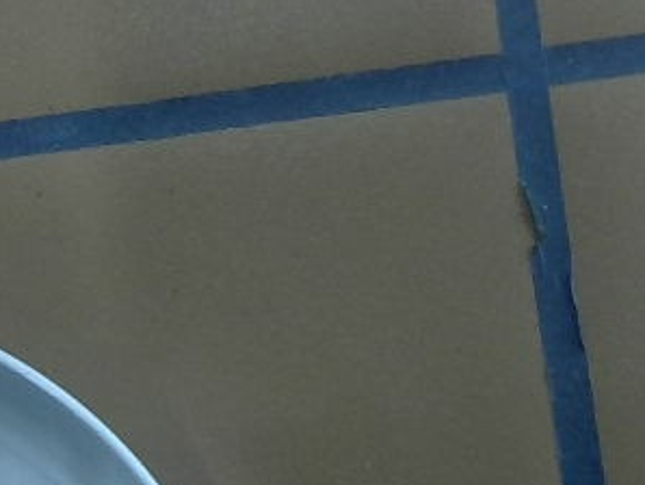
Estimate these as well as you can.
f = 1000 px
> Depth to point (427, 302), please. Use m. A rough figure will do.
0.25 m
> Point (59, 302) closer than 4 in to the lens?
no
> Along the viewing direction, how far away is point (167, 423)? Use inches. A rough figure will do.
10 in
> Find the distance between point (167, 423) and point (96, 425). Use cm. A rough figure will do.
3 cm
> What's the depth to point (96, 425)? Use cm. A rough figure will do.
22 cm
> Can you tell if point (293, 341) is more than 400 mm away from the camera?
no
